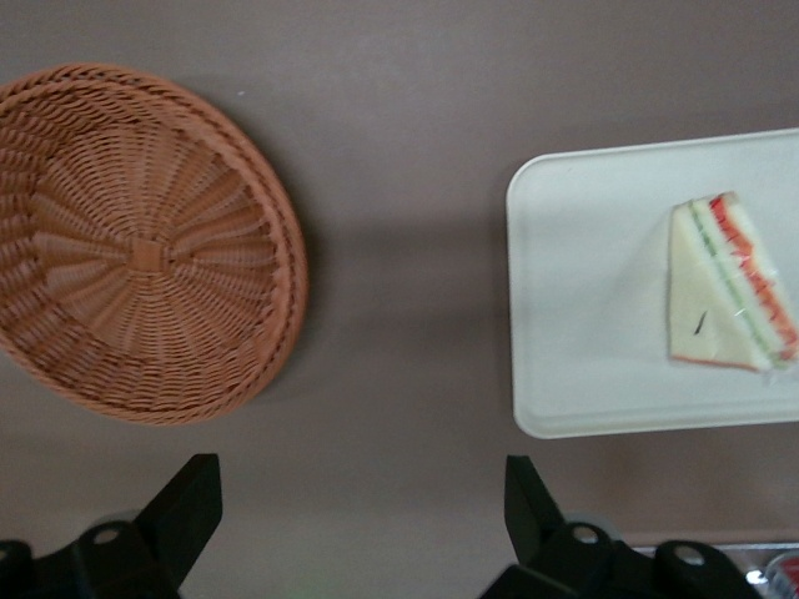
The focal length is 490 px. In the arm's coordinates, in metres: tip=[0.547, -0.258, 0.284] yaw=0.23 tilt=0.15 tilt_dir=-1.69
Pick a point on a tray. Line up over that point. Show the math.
Tray: pixel (563, 313)
Going straight down, the gripper lands at: (402, 270)
Gap right in the image: about 0.145 m
Gap up in the image: about -0.041 m
Image right, in the arm's axes = (cos(yaw), sin(yaw)) = (cos(0.23), sin(0.23)) = (0.974, 0.228)
Image up, in the arm's axes = (-sin(yaw), cos(yaw)) = (-0.228, 0.974)
Move = gap right * image right + gap up * image up = 0.145 * (0.974, 0.228) + (-0.041) * (-0.228, 0.974) = (0.151, -0.007) m
Target = tip + move = (0.547, -0.258) + (0.151, -0.007) = (0.698, -0.265) m
Distance to move = sqrt(0.151^2 + (-0.007)^2) = 0.151 m
Lined up already (within 0.02 m)? 0.151 >= 0.02, so no
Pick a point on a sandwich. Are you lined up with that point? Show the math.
Sandwich: pixel (732, 287)
Going straight down, the gripper lands at: (402, 270)
Gap right in the image: about 0.266 m
Gap up in the image: about -0.006 m
Image right, in the arm's axes = (cos(yaw), sin(yaw)) = (cos(0.23), sin(0.23)) = (0.974, 0.228)
Image up, in the arm's axes = (-sin(yaw), cos(yaw)) = (-0.228, 0.974)
Move = gap right * image right + gap up * image up = 0.266 * (0.974, 0.228) + (-0.006) * (-0.228, 0.974) = (0.260, 0.055) m
Target = tip + move = (0.547, -0.258) + (0.260, 0.055) = (0.807, -0.203) m
Distance to move = sqrt(0.260^2 + 0.055^2) = 0.266 m
Lined up (within 0.02 m)? 0.266 >= 0.02, so no
